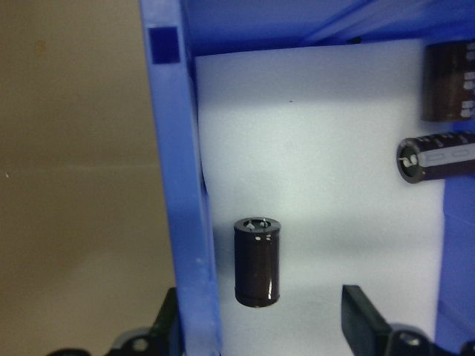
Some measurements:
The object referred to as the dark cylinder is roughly six centimetres long.
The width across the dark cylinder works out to three centimetres.
